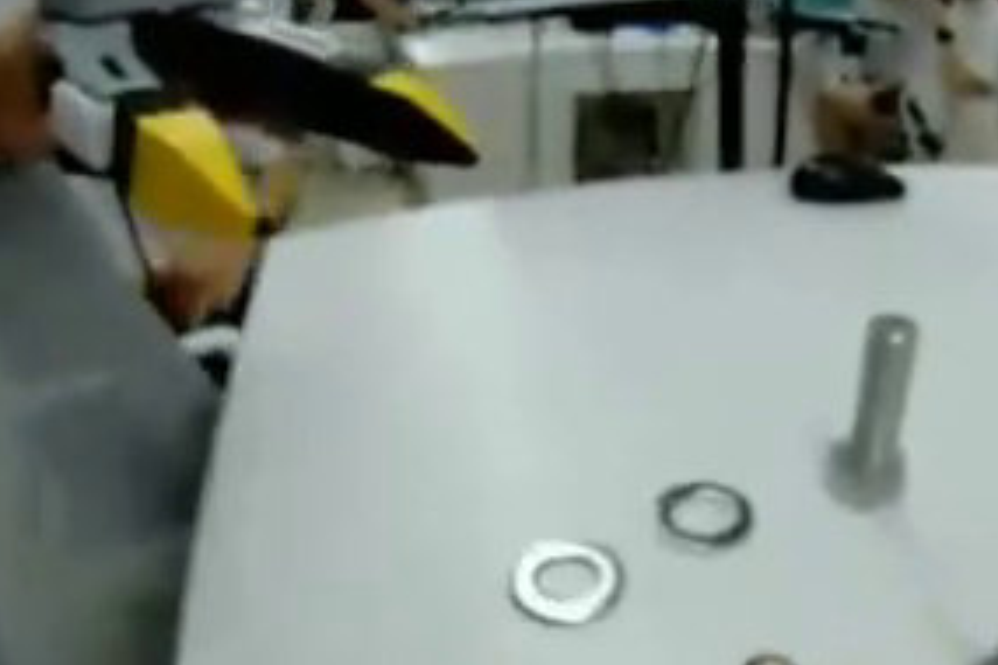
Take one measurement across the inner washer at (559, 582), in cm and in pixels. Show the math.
Actual size: about 3.4 cm
Edges: (513, 582), (621, 582)
Apparent size = 621 - 513 = 108 px
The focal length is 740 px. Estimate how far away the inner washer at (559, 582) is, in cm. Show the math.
Distance = focal length * actual size / apparent size = 740 * 3.4 / 108 = 23.3 cm
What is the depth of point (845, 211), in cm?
54.3
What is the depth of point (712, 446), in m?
0.290
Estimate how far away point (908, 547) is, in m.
0.235
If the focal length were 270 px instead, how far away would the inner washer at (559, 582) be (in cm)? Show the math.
Distance = focal length * actual size / apparent size = 270 * 3.4 / 108 = 8.5 cm
